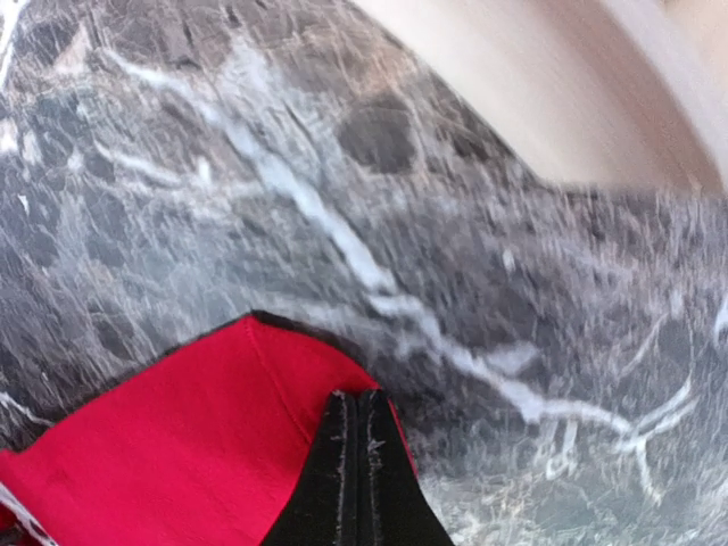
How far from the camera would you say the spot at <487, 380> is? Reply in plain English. From the viewpoint of this photo, the spot at <487, 380> is 88 millimeters away.
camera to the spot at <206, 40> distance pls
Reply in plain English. The z-distance from the camera to the spot at <206, 40> is 73 millimeters.
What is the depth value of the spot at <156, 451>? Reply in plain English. The spot at <156, 451> is at a depth of 97 millimeters.
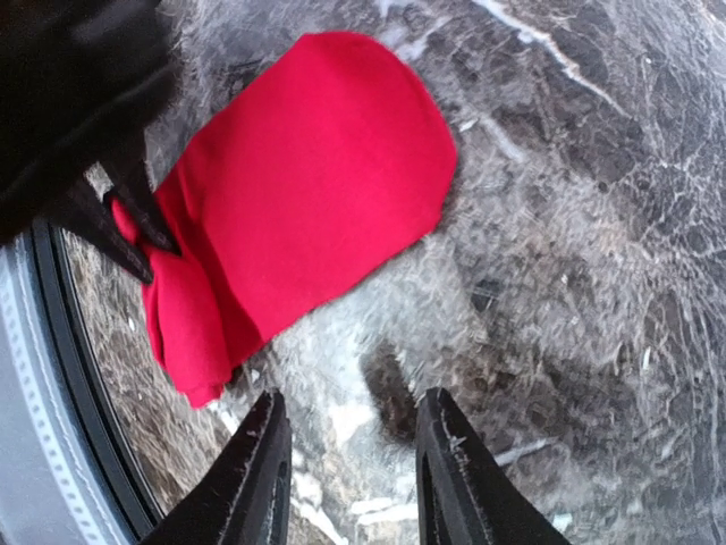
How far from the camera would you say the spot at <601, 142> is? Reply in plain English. From the viewpoint of this photo, the spot at <601, 142> is 89 millimeters away.
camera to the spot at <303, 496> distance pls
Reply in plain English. The z-distance from the camera to the spot at <303, 496> is 126 millimeters.
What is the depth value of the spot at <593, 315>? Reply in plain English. The spot at <593, 315> is at a depth of 92 millimeters.
